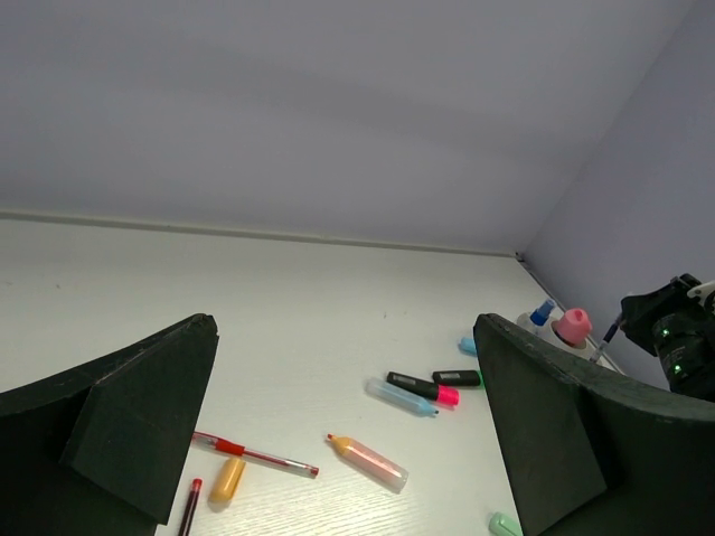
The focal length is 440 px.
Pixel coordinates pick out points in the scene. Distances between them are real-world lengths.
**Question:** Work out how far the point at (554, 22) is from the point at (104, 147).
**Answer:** 75.2 cm

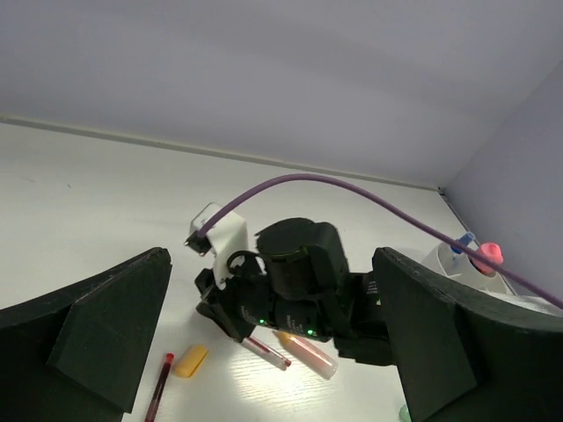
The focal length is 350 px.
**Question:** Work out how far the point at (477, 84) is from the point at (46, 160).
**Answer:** 90.5 cm

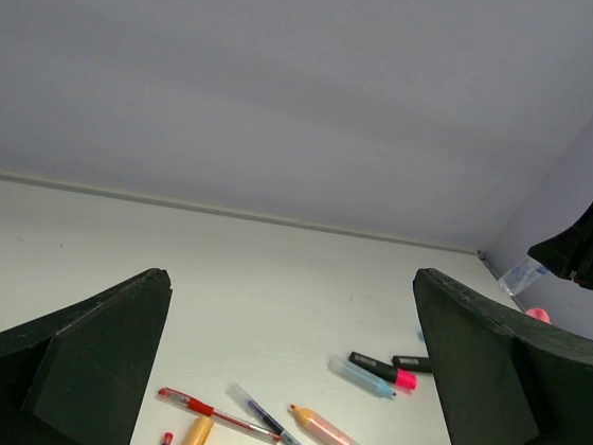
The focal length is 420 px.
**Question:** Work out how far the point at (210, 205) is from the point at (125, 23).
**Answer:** 33.7 cm

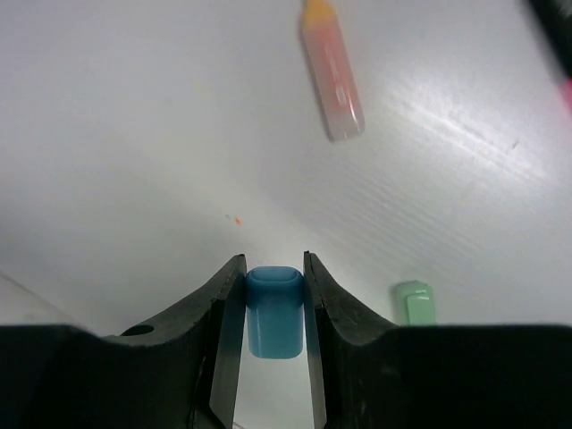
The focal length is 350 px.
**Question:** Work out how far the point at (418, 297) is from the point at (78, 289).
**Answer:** 24.9 cm

